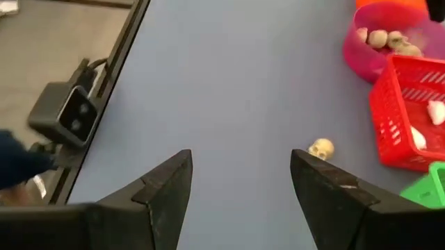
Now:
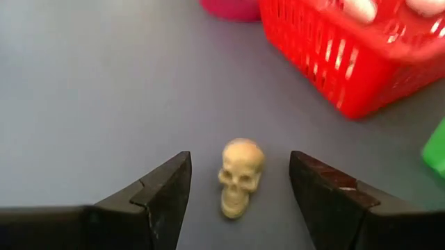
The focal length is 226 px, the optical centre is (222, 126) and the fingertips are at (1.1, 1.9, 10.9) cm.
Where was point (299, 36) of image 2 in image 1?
[385, 111]
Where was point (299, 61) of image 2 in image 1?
[377, 122]
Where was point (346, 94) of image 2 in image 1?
[388, 151]
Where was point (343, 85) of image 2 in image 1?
[389, 146]
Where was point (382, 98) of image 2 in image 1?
[402, 164]
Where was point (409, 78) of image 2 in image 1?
[419, 162]
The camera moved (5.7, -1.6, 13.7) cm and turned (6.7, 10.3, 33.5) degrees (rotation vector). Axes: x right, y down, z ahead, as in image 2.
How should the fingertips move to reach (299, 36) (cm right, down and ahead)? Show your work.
Same point in image 1: (385, 111)
Lens distortion: small
With the camera's turn undone = (385, 111) rotated by (-6.7, -10.3, -33.5) degrees = (306, 69)
Parallax in y = 69 - 36 = 33 px
Pixels from centre = 69 - 126 = -57 px
Depth = (focal length * move down - pixels from centre * move ahead) / parallax = (226 * (-1.6) - (-57) * 13.7) / 33 = (-361.6 - (-780.9)) / 33 = 419.3 / 33 = 12.7 cm
Right of the camera = (x - centre x) * depth / focal length = (299 - 222) * 12.7 / 226 = 4.3 cm
Down from the camera = (y - centre y) * depth / focal length = (36 - 126) * 12.7 / 226 = -5.1 cm
Offset = (right, down, depth) - fingertips = (4.3, -5.1, 12.7) - (1.1, 1.9, 10.9) = (3.2, -7.0, 1.8) cm
Between the fingers? no
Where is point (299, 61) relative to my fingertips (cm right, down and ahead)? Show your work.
Same point in image 1: (377, 122)
Lens distortion: small
With the camera's turn undone = (377, 122) rotated by (-6.7, -10.3, -33.5) degrees = (306, 81)
Parallax in y = 81 - 61 = 20 px
Pixels from centre = 81 - 126 = -45 px
Depth = (focal length * move down - pixels from centre * move ahead) / parallax = (226 * (-1.6) - (-45) * 13.7) / 20 = (-361.6 - (-616.5)) / 20 = 254.9 / 20 = 12.7 cm
Right of the camera = (x - centre x) * depth / focal length = (299 - 222) * 12.7 / 226 = 4.3 cm
Down from the camera = (y - centre y) * depth / focal length = (61 - 126) * 12.7 / 226 = -3.7 cm
Offset = (right, down, depth) - fingertips = (4.3, -3.7, 12.7) - (1.1, 1.9, 10.9) = (3.2, -5.6, 1.8) cm
Between the fingers? no
